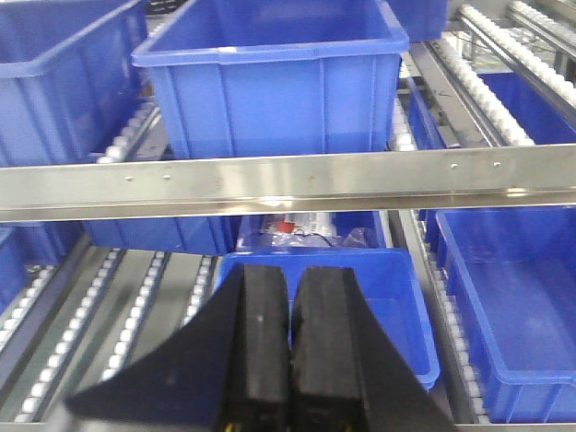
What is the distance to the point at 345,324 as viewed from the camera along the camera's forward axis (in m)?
0.09

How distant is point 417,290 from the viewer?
913mm

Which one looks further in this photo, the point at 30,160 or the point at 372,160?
the point at 30,160

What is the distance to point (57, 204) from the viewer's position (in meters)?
0.66

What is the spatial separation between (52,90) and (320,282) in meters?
0.64

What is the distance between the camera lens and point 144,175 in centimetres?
62.1

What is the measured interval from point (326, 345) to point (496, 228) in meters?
1.08

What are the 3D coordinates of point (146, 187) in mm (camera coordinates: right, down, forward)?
(-199, -40, 634)

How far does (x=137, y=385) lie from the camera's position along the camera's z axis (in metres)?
0.07

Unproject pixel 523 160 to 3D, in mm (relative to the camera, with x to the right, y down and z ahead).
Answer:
(314, -74, 615)

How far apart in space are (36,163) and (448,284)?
2.567ft

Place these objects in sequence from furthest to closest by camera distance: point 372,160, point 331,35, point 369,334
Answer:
point 331,35 → point 372,160 → point 369,334

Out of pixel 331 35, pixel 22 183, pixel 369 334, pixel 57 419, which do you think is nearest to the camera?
pixel 57 419

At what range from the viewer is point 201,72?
0.60 m

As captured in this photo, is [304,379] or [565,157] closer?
[304,379]

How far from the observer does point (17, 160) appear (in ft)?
2.24

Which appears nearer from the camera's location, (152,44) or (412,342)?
(152,44)

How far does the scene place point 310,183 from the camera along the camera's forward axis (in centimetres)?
62.2

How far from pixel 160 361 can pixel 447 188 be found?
612 millimetres

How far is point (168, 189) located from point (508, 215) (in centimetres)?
76.6

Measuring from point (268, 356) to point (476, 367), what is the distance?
2.947 feet

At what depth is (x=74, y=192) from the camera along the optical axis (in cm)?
65.6

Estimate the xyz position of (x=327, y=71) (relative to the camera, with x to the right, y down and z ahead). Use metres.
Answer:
(0.052, -0.190, 0.591)
